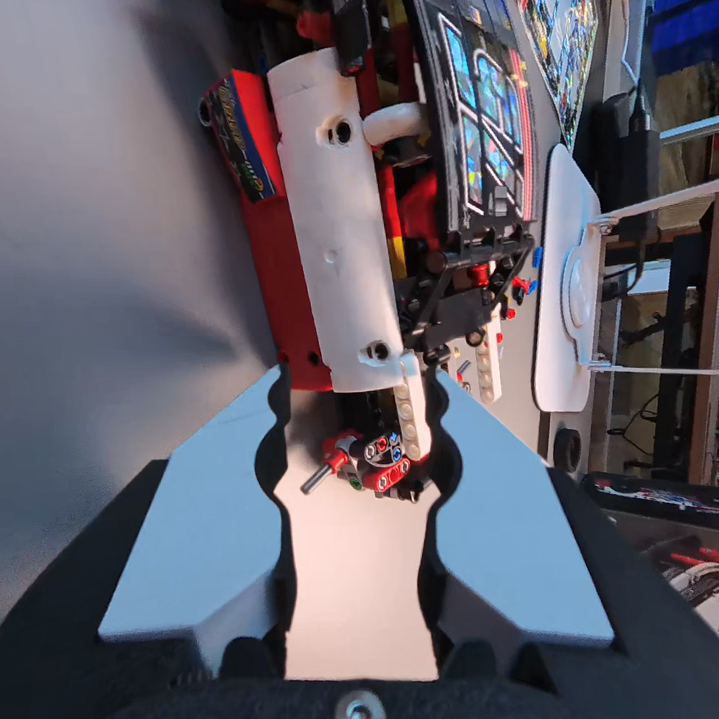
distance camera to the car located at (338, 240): 0.135 meters.
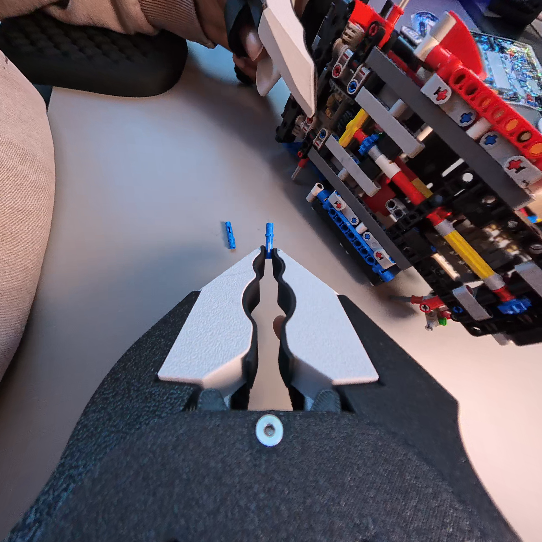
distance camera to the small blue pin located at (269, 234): 0.148 meters.
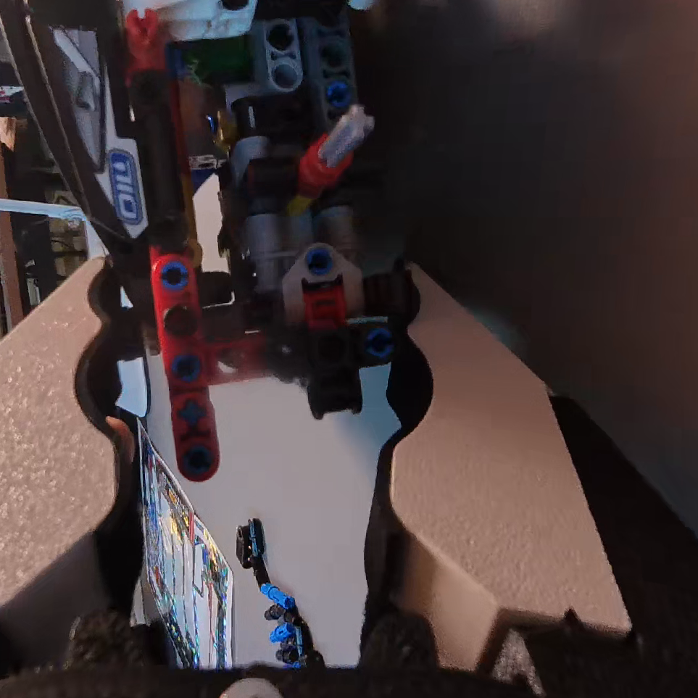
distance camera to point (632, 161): 0.106 meters.
